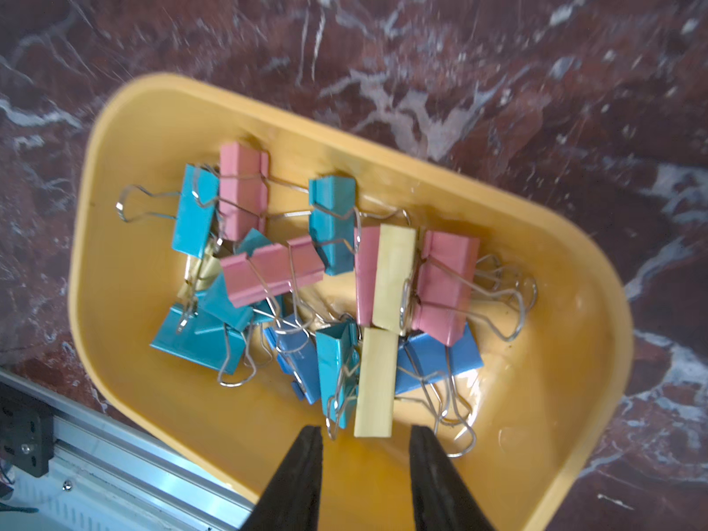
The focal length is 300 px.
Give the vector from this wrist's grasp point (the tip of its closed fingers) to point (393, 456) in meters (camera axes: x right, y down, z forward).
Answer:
(0.021, 0.059, 0.088)

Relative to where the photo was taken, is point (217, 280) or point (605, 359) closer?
point (605, 359)

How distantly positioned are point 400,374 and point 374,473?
0.194 feet

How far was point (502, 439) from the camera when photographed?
0.147 m

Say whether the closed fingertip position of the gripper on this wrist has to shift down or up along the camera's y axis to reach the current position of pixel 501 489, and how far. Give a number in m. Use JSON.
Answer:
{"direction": "down", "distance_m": 0.043}

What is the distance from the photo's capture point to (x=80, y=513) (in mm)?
297

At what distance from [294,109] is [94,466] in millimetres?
349

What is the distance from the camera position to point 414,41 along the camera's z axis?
161mm

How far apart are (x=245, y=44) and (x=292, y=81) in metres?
0.040

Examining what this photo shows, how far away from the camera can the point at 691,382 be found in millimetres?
142

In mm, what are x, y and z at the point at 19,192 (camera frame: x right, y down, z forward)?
(-291, -59, 270)

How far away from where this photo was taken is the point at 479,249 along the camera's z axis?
15.8 centimetres

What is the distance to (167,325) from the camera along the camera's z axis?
0.185 m

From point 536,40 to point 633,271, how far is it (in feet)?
0.386

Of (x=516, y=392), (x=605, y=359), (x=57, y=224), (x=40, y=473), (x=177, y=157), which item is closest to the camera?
(x=605, y=359)

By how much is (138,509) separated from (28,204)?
268mm

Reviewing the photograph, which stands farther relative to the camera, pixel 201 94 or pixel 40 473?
pixel 40 473

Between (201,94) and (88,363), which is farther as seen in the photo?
(88,363)

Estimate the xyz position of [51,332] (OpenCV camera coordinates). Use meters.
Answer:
(-0.277, 0.057, 0.283)

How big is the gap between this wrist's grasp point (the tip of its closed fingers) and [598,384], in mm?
81

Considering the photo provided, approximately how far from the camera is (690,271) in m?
0.137

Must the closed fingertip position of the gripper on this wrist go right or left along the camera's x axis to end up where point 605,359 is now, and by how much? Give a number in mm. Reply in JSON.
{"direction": "right", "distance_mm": 82}

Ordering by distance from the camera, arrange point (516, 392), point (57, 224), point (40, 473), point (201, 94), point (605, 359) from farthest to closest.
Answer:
point (40, 473)
point (57, 224)
point (516, 392)
point (201, 94)
point (605, 359)

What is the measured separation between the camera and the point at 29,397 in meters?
0.298

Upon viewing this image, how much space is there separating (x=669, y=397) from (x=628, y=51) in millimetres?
160

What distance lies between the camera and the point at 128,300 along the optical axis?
0.611 ft

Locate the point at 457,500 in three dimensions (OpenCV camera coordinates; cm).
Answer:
(2.2, 4.7, 6.3)
